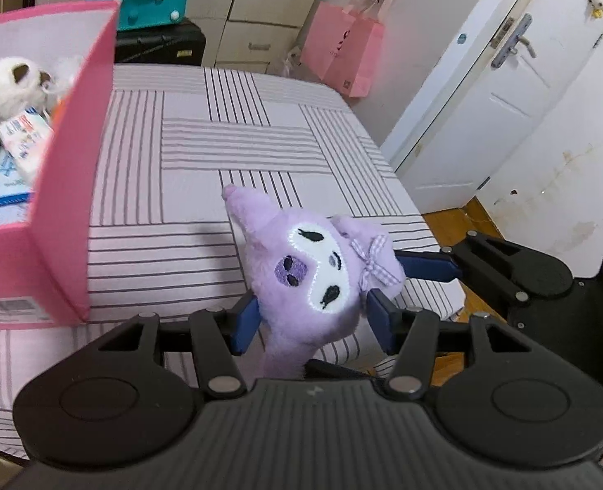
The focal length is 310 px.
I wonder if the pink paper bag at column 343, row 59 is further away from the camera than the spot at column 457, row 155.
no
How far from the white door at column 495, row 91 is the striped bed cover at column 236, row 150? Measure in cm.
About 96.3 centimetres.
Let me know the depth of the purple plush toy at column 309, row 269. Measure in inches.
5.9 inches or so.
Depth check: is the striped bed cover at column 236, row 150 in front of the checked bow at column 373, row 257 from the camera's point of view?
no
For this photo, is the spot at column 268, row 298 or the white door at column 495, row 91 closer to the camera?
The spot at column 268, row 298 is closer to the camera.
